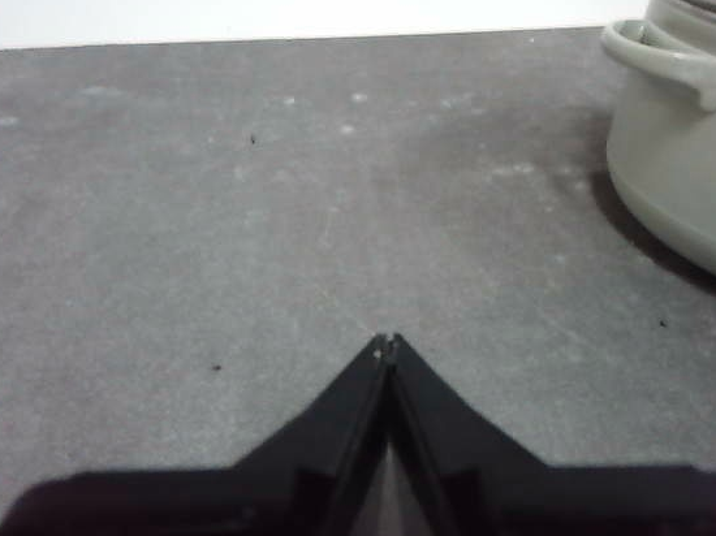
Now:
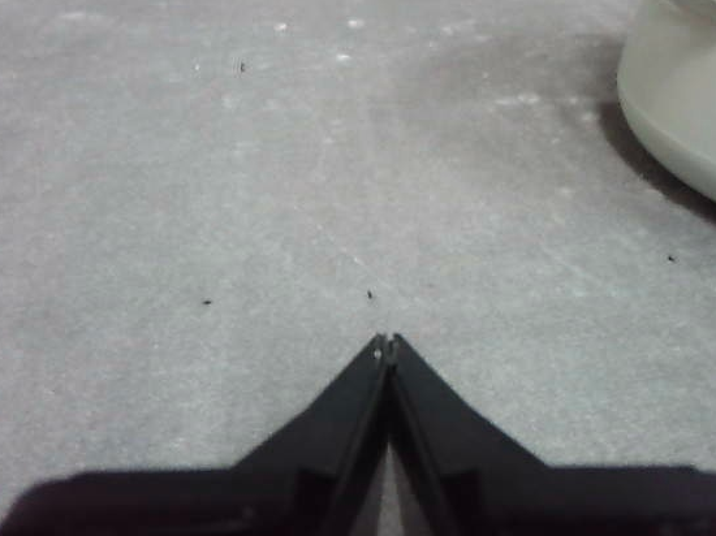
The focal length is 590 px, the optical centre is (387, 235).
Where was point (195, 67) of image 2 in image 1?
[209, 139]
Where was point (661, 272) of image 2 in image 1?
[654, 337]
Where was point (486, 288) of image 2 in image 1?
[485, 353]
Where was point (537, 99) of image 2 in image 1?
[531, 169]
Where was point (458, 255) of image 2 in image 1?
[458, 321]
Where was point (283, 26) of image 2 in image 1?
[292, 100]
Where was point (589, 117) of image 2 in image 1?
[581, 186]
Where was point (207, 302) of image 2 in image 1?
[217, 367]
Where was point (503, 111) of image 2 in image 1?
[499, 180]
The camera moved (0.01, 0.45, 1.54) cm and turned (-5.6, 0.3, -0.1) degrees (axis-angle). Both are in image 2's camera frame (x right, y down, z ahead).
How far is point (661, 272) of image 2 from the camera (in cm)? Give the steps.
Same point in image 1: (654, 337)
Lens distortion: small
With the camera's turn undone = (654, 337) rotated by (5.6, -0.3, 0.1) degrees = (647, 279)
Shift in x = 647 − 661 = -14 px
Pixels from centre = 647 − 387 = 260 px
Depth = (focal length × move right − pixels from centre × move ahead) / shift = (590 × 0.01 − 260 × 1.54) / (-14) = (5.9 − 400.4) / (-14) = -394.5 / (-14) = 28.2 cm
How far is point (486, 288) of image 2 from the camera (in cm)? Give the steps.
Same point in image 1: (485, 353)
Lens distortion: small
With the camera's turn undone = (485, 353) rotated by (5.6, -0.3, 0.1) degrees = (480, 294)
Shift in x = 480 − 486 = -6 px, too small to triangulate
Depth ≈ 27.0 cm
